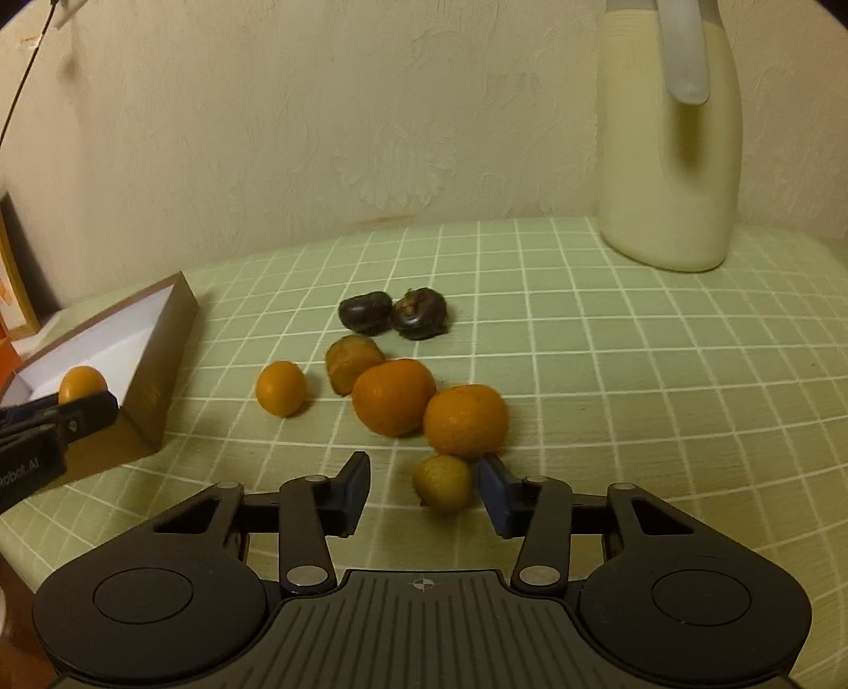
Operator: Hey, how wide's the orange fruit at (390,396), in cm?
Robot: 4.2 cm
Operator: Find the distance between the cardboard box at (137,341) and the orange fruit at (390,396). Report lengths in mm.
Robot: 345 mm
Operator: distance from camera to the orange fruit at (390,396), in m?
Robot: 0.189 m
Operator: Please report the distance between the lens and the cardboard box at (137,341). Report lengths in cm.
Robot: 35.4 cm
